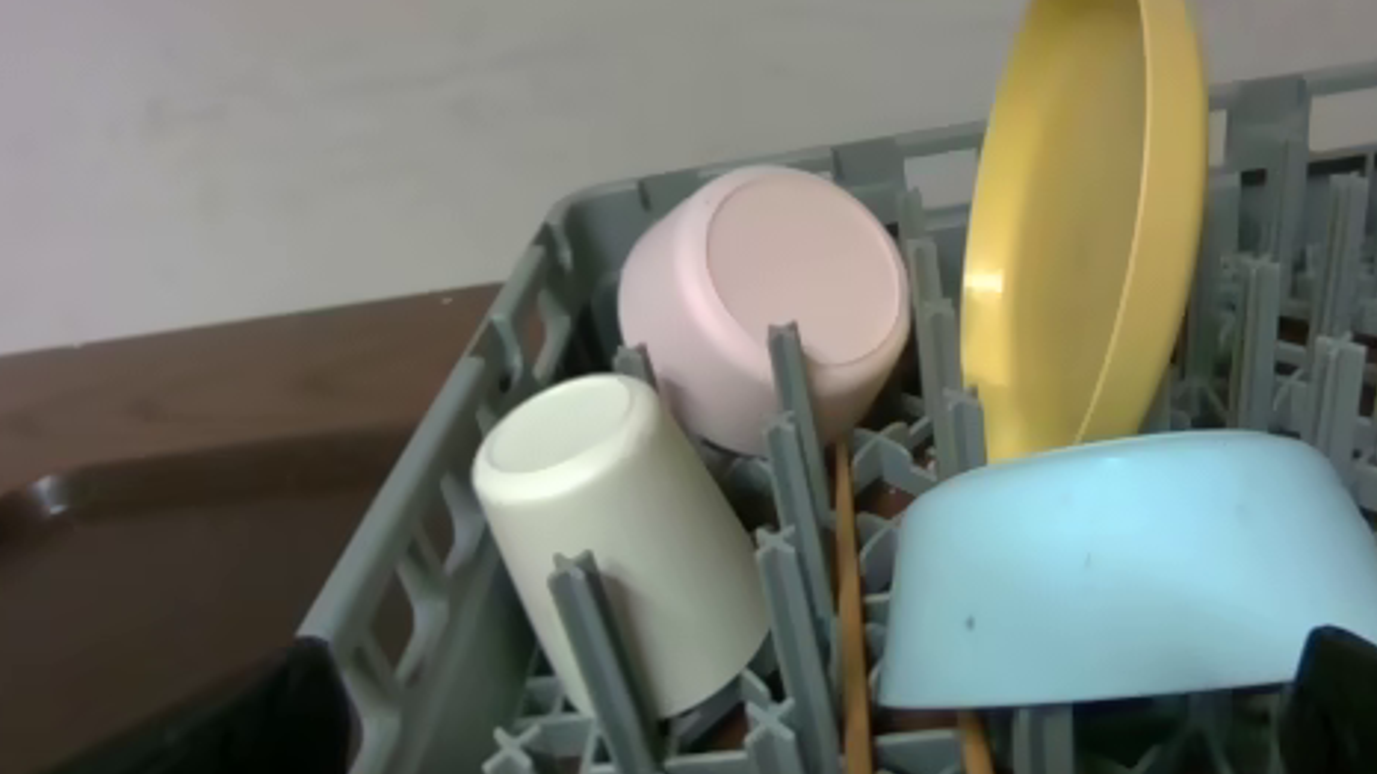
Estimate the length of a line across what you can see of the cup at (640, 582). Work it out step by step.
Real size: about 10.1 cm
Endpoints: (545, 391), (699, 700)
Size in the image = sqrt((699 - 545)^2 + (700 - 391)^2) = 345 px
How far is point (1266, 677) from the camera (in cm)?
16.5
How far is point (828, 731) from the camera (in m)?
0.263
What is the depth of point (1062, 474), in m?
0.186
